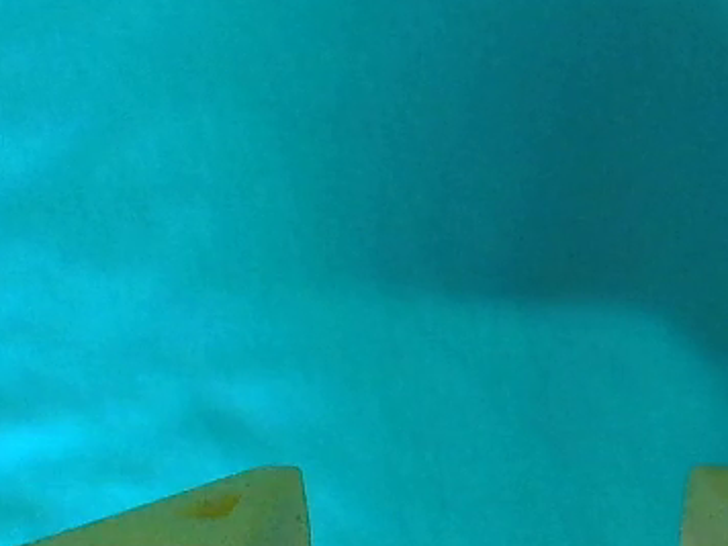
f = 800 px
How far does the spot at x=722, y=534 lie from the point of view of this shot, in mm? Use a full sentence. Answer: The camera is separated from the spot at x=722, y=534 by 77 mm.
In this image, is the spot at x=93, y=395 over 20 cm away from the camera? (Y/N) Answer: N
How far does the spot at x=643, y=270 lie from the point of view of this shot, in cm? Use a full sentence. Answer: The spot at x=643, y=270 lies at roughly 10.8 cm from the camera.
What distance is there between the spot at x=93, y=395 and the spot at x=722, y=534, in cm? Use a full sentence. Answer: The straight-line distance between the spot at x=93, y=395 and the spot at x=722, y=534 is 10.9 cm.
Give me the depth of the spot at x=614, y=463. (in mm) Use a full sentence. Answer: From the lens, the spot at x=614, y=463 is about 119 mm away.
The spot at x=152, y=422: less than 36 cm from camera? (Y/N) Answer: Y
